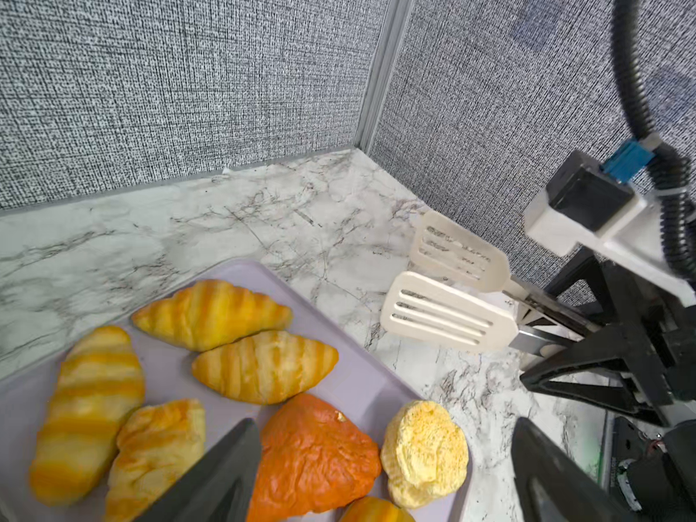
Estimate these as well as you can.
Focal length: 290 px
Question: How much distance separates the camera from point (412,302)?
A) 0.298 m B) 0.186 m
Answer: B

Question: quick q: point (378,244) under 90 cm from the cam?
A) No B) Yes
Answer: B

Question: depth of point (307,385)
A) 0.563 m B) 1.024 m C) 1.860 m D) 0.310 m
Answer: D

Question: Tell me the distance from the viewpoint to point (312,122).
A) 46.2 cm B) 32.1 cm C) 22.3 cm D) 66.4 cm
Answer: D

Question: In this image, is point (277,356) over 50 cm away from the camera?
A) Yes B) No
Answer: B

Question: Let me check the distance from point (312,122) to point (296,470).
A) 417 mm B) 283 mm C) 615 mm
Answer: C

